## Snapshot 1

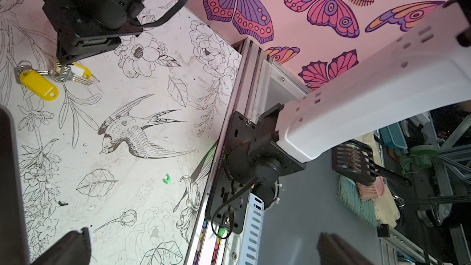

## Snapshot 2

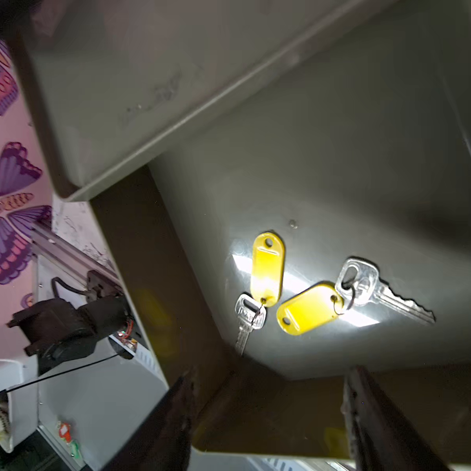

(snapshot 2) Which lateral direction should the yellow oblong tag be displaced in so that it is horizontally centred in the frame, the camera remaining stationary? left
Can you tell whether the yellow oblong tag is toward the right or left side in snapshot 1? left
